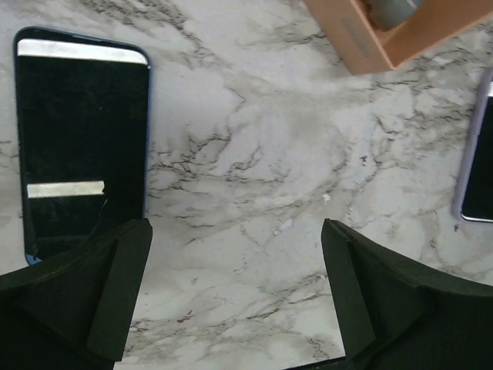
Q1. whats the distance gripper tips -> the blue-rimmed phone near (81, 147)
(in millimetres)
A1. 110

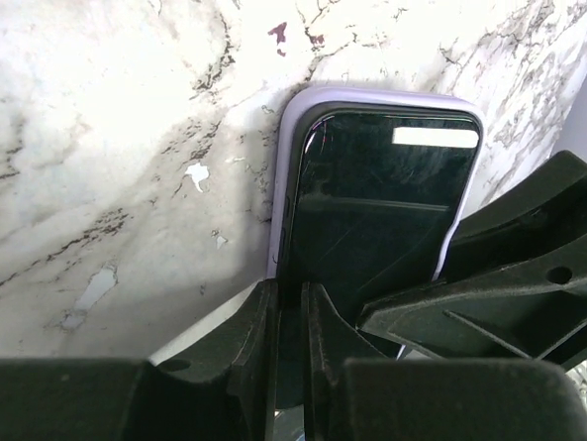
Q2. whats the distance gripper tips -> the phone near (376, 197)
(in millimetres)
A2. 47

